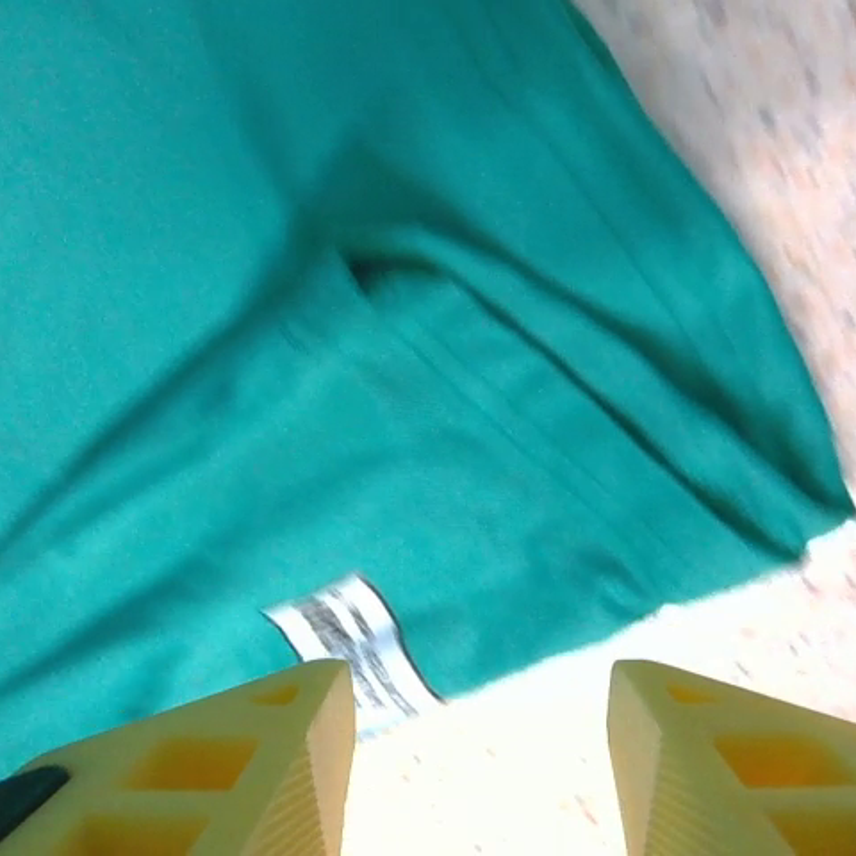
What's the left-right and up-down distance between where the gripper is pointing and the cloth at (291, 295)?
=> left 4.2 cm / up 3.1 cm
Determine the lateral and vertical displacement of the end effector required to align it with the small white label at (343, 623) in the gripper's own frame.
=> left 3.6 cm / down 5.8 cm
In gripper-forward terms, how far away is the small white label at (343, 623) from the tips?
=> 8.0 cm
